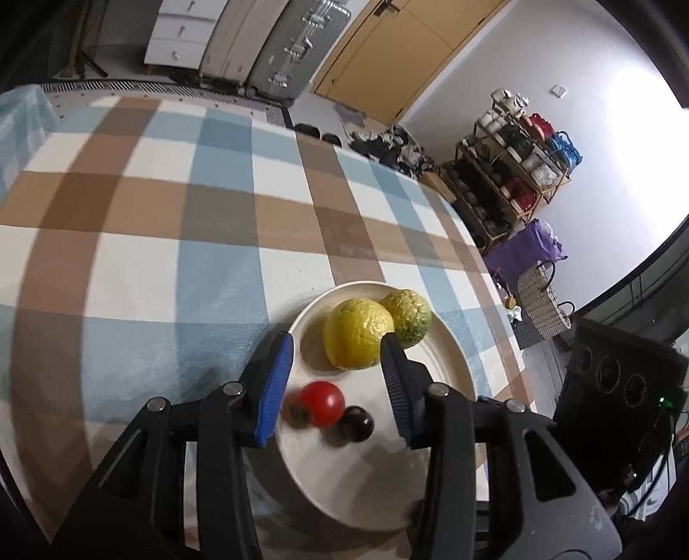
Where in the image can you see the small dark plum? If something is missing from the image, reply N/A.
(356, 423)
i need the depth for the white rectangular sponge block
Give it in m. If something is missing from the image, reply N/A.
N/A
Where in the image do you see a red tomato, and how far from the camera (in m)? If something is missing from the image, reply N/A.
(321, 403), 0.154 metres
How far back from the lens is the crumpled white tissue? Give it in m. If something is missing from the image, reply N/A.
N/A
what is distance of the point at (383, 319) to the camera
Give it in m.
0.195
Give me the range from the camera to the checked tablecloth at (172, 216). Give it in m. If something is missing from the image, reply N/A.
0.202
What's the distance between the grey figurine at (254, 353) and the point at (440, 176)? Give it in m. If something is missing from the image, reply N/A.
N/A
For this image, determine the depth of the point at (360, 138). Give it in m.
1.872
